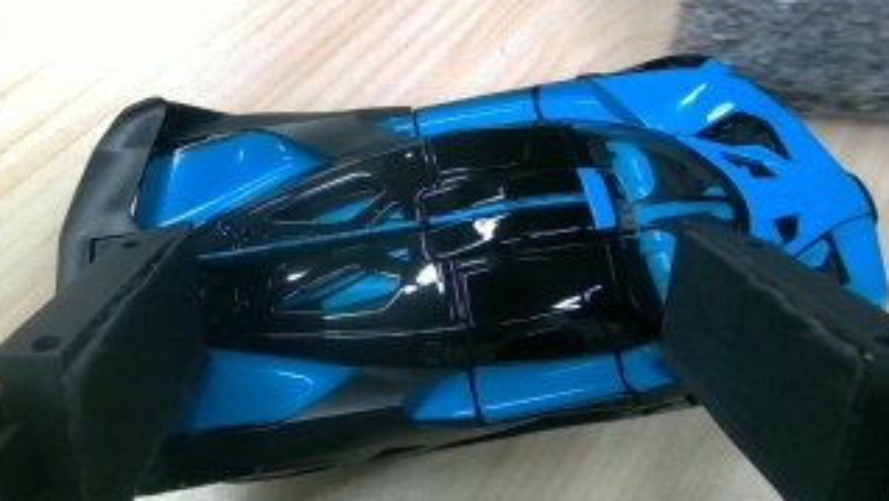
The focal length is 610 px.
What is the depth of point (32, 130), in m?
0.153
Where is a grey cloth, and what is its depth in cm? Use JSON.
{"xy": [826, 1], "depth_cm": 16.2}
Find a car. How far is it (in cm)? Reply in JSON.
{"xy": [434, 242], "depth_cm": 9.2}
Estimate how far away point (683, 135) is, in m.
0.107
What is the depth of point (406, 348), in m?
0.088
